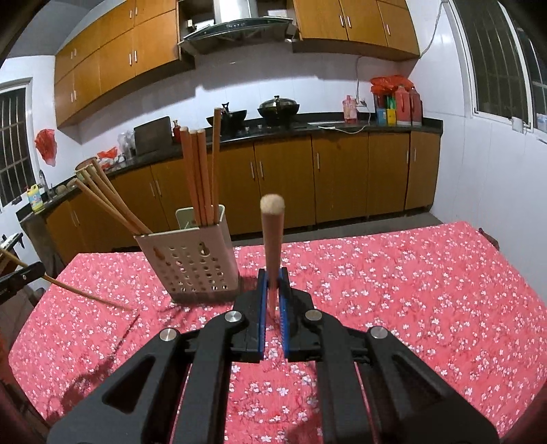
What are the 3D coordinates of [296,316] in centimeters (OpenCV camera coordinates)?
(1.0, 3.9, 8.2)

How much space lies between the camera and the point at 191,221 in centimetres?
30.6

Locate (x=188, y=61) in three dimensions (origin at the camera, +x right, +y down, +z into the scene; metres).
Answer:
(-0.694, -1.317, 1.252)

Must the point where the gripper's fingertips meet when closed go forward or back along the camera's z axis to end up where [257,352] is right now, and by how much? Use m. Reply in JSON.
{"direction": "back", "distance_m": 0.065}

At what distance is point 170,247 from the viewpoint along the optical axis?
260 millimetres

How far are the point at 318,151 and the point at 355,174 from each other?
12.63 inches

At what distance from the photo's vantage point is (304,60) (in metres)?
1.45

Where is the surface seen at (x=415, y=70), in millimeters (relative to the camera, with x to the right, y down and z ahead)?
(1322, -1408, 1224)

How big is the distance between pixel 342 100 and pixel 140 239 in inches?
77.11

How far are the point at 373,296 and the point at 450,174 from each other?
167.4 cm

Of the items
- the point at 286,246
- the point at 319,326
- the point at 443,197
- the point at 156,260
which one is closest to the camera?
the point at 319,326

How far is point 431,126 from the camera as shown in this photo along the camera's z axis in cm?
128.3

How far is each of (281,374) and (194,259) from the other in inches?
7.42

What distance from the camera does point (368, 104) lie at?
1.63m

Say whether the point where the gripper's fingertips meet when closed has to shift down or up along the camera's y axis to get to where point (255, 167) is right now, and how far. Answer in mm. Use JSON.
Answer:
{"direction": "up", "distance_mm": 390}

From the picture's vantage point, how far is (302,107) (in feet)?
5.43

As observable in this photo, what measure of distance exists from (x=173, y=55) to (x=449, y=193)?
2.43 m

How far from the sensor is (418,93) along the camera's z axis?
1.33m

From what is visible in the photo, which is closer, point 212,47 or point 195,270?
point 195,270

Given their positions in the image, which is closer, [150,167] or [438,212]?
[150,167]

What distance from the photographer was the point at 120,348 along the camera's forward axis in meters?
0.22

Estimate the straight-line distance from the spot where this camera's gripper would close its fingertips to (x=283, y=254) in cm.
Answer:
28.2

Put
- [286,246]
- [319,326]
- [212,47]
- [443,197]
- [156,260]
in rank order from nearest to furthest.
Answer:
[319,326]
[156,260]
[286,246]
[212,47]
[443,197]

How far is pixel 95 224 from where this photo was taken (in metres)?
1.39

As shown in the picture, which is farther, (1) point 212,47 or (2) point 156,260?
(1) point 212,47

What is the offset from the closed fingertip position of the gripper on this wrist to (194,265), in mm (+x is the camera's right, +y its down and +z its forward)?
(-111, 25, 149)

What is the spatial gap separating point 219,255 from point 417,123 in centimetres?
196.3
